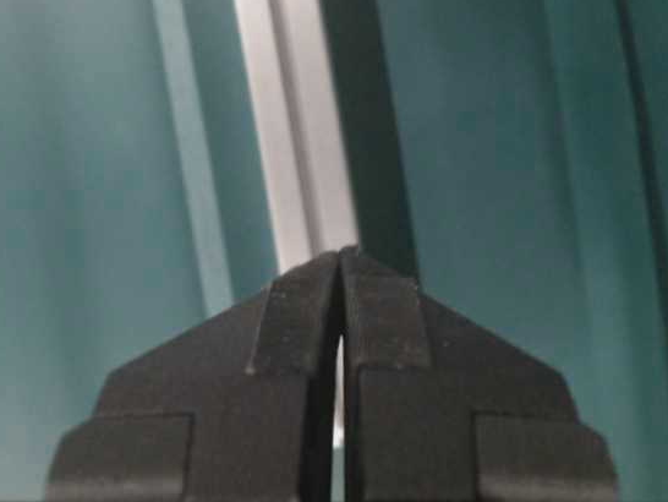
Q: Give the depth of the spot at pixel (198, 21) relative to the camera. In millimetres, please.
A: 332 millimetres
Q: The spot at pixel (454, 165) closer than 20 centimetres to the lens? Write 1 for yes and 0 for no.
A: 0
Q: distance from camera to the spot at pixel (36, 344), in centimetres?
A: 34.5 centimetres
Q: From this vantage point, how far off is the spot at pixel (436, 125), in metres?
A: 0.334 metres
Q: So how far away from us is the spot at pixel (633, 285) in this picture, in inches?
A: 13.1 inches
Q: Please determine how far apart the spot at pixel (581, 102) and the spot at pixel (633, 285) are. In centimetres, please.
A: 7.9 centimetres
